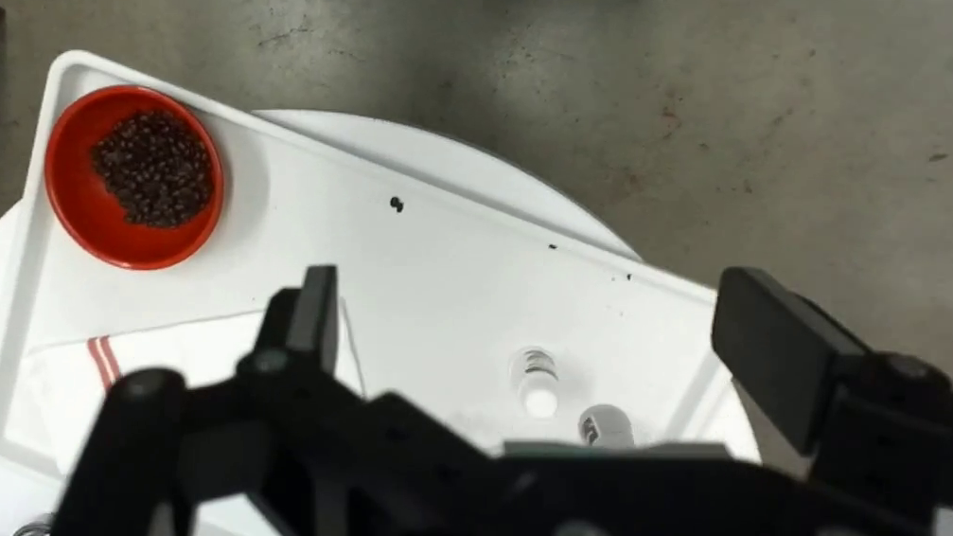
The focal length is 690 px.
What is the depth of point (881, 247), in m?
1.299
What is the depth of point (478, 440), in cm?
66.8
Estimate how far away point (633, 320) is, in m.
0.617
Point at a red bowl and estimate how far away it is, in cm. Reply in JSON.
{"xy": [81, 189], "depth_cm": 65.0}
